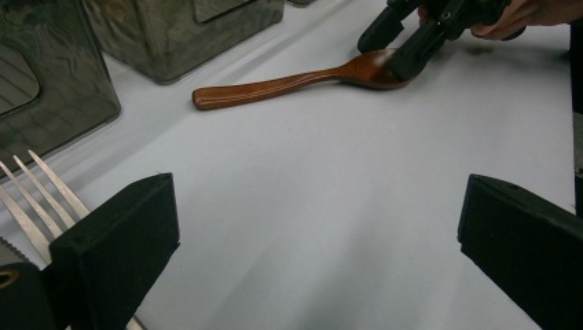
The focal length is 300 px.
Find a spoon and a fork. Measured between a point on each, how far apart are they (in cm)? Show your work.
Spoon: at (365, 72), depth ≈ 22.6 cm
Fork: at (39, 239), depth ≈ 13.2 cm
Gap in the image plane ≈ 19.8 cm
Depth gap = 22.6 - 13.2 = 9.4 cm
Straight-line distance = √(gap in the image plane² + depth gap²) = √(19.8² + 9.4²) = 21.9 cm
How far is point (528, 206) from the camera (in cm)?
6.6
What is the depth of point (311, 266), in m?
0.14
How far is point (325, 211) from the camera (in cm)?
16.0
